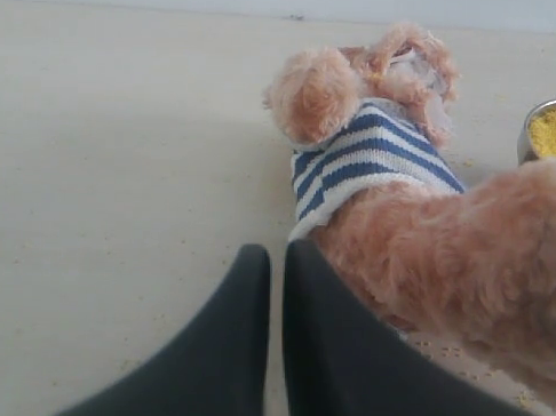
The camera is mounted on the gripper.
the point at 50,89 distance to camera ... 503 mm
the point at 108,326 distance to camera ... 317 mm
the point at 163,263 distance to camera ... 354 mm
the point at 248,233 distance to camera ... 377 mm
